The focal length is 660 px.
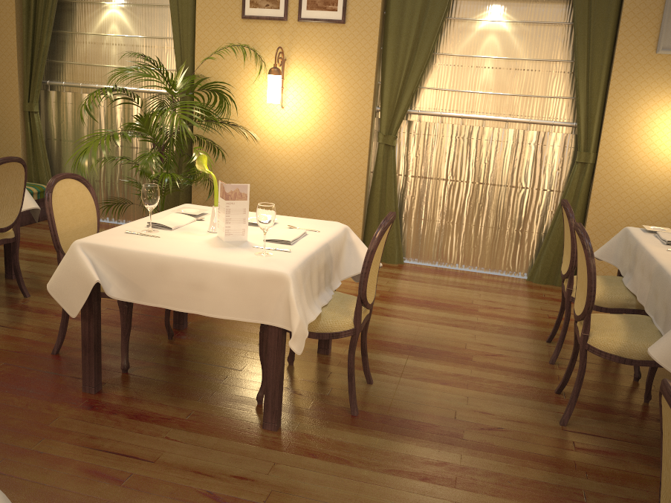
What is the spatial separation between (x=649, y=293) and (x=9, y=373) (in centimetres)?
326

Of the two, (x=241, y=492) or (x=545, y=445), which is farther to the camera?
(x=545, y=445)

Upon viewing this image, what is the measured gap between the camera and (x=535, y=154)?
18.2 ft

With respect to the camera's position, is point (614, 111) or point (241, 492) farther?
point (614, 111)

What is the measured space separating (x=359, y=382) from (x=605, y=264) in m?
2.90

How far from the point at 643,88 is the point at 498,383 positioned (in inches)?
112

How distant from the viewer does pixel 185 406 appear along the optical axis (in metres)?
3.09

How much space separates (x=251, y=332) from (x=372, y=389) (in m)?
0.97

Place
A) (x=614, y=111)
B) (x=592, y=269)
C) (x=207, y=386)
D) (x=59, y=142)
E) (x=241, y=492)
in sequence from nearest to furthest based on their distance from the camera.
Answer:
(x=241, y=492), (x=592, y=269), (x=207, y=386), (x=614, y=111), (x=59, y=142)

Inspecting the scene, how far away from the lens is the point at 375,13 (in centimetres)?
542

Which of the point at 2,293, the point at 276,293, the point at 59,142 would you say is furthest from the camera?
the point at 59,142

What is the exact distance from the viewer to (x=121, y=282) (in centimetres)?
290

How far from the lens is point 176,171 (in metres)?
5.76

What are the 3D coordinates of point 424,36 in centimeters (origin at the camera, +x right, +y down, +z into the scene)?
(73, -175, 539)

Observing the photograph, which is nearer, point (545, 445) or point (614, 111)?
point (545, 445)

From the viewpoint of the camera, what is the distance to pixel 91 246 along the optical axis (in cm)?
290

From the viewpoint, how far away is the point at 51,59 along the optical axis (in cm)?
647

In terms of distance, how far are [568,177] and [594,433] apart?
2.88 metres

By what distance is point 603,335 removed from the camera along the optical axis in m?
3.09

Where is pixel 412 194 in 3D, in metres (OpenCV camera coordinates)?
(0.68, -0.51, 5.85)

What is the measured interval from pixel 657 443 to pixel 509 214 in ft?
9.40

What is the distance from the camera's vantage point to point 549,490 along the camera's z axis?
2.66m

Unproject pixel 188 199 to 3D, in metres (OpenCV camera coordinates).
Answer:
(-1.40, -0.50, 6.24)
